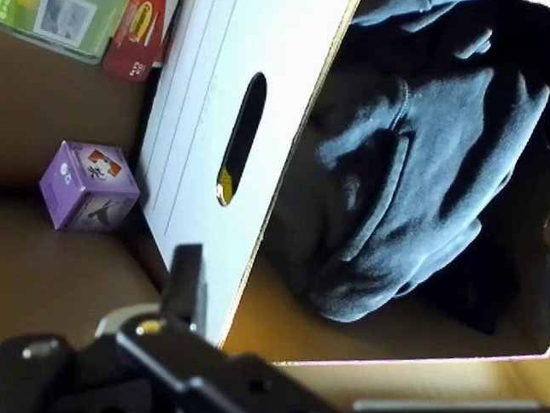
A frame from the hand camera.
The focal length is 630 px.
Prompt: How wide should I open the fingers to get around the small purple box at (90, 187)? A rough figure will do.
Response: 9cm

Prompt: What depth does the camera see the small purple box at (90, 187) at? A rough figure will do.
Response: 56cm

